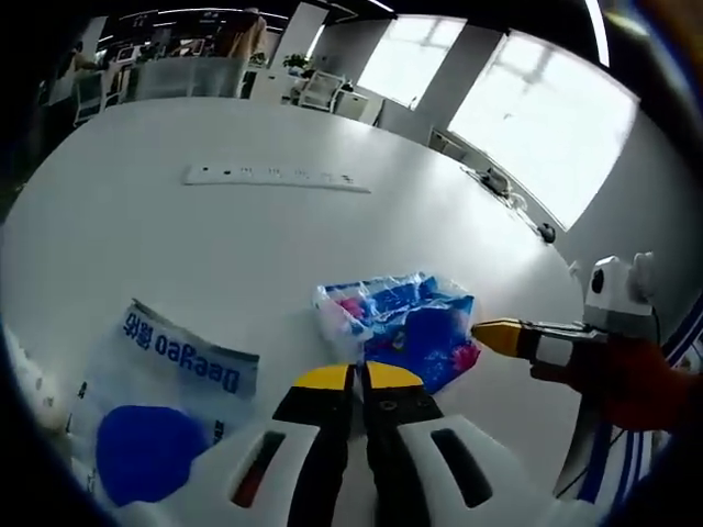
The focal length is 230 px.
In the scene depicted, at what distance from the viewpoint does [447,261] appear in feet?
1.07

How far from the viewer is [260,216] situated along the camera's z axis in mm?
232

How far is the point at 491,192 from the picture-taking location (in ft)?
3.54

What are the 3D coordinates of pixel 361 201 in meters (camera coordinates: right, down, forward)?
(0.005, -0.093, 0.346)

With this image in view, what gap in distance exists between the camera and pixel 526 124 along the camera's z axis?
1572 mm

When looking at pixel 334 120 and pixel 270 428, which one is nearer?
pixel 270 428

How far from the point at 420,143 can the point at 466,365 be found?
4.900 feet

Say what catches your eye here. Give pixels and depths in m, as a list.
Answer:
- white table (220, 242): 0.187 m
- blue tissue pack (408, 321): 0.161 m

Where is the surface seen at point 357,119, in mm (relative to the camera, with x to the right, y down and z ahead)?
(-17, -2046, 2869)

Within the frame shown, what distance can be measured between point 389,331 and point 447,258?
225 mm

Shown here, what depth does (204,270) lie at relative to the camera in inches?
6.35

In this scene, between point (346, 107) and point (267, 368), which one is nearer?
point (267, 368)

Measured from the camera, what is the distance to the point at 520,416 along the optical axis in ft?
0.57

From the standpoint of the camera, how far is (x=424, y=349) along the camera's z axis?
159 mm

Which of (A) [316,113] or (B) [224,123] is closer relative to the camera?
(B) [224,123]

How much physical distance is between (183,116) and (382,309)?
59.7 cm

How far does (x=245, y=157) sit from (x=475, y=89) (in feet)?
9.28

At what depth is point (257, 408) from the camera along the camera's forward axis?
11.3cm
